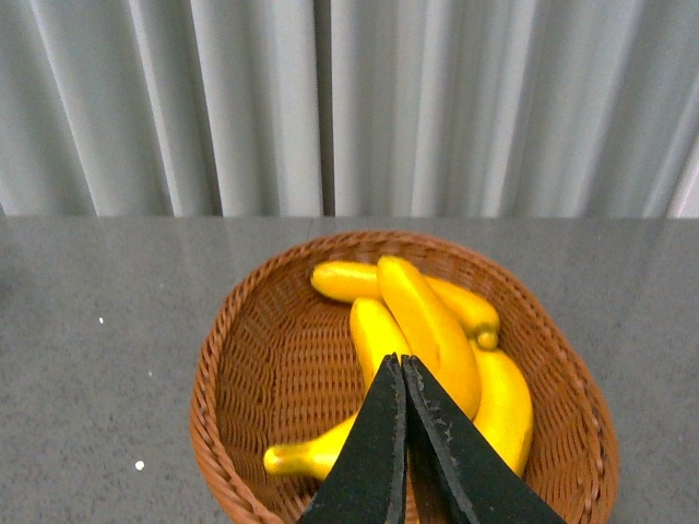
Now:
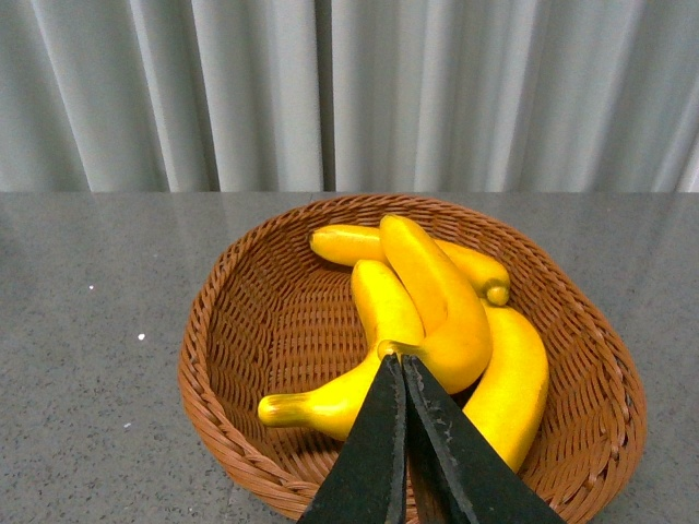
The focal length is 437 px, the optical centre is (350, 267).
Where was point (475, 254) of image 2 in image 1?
[467, 295]
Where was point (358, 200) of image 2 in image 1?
[357, 237]
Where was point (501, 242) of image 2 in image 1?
[493, 283]
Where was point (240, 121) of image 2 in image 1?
[243, 149]
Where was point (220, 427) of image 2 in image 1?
[229, 482]
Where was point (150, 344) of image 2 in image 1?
[159, 381]
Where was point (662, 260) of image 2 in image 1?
[648, 292]
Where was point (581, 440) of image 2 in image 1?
[561, 488]
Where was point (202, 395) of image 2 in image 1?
[212, 448]
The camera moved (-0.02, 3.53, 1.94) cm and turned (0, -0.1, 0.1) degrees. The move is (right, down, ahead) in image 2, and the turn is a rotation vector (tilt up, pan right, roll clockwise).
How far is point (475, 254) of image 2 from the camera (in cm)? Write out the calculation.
Same point in image 1: (467, 295)
Lens distortion: small
With the camera's turn undone = (467, 295) rotated by (0, 0.1, -0.1) degrees = (468, 295)
Parallax in y = 295 - 254 = 41 px
Pixels from centre = 295 - 267 = 28 px
Depth = (focal length * move down - pixels from centre * move ahead) / parallax = (437 * 3.53 - 28 * 1.94) / 41 = (1542.61 - 54.32) / 41 = 1488.29 / 41 = 36.3 cm
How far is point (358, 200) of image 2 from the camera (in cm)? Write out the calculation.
Same point in image 1: (357, 237)
Lens distortion: small
With the camera's turn undone = (357, 237) rotated by (0, 0.1, -0.1) degrees = (358, 237)
Parallax in y = 237 - 200 = 37 px
Pixels from centre = 237 - 267 = -30 px
Depth = (focal length * move down - pixels from centre * move ahead) / parallax = (437 * 3.53 - (-30) * 1.94) / 37 = (1542.61 - (-58.2)) / 37 = 1600.81 / 37 = 43.3 cm
